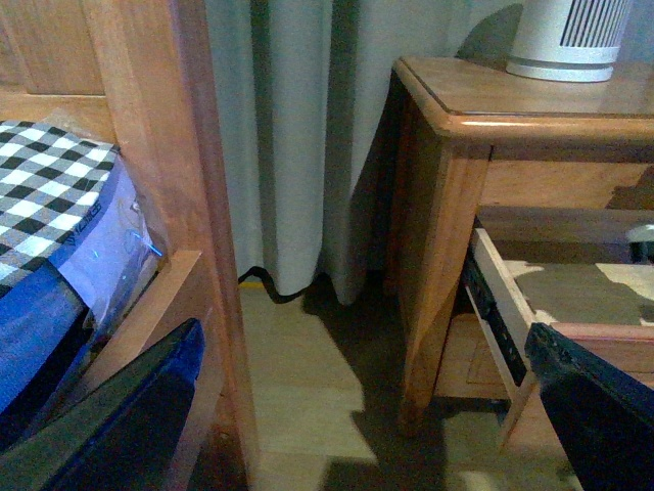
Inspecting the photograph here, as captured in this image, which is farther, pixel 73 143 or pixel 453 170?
pixel 453 170

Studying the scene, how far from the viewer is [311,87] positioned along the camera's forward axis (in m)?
0.677

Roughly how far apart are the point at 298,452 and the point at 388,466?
136mm

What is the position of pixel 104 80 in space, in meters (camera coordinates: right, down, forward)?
(-0.149, -0.115, 0.272)

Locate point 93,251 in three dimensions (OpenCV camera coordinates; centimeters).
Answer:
(-13.7, 0.0, 23.8)

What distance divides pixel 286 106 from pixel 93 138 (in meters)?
0.431

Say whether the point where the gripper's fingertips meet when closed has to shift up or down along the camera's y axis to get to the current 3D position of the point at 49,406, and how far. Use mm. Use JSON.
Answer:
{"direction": "down", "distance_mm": 57}

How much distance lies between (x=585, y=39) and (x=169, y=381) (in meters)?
0.592

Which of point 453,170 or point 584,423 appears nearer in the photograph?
point 584,423

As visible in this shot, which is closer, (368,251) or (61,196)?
(61,196)

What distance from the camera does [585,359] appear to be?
0.084 meters

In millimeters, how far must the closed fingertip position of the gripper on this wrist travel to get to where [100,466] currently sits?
60

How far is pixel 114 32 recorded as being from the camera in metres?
0.257

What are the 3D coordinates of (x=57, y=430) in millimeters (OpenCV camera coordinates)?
(-43, 29, 65)

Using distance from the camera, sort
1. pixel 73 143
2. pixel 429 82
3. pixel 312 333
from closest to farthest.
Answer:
pixel 73 143 → pixel 429 82 → pixel 312 333

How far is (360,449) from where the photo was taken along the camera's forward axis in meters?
0.623

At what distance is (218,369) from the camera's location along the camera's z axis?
1.323ft

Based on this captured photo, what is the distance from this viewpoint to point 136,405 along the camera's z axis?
0.240ft

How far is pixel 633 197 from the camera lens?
391 mm

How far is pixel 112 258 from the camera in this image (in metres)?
0.253

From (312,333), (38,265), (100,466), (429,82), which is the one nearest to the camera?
(100,466)

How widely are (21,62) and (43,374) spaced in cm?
22.2

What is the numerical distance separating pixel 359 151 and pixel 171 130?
0.458 meters

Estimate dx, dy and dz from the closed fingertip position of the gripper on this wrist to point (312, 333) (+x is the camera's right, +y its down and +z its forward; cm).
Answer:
(-3.8, 14.6, 72.8)

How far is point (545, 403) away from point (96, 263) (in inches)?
9.33

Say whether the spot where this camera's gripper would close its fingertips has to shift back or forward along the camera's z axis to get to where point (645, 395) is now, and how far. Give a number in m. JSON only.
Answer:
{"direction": "back", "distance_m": 0.028}

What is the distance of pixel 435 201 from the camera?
0.435m
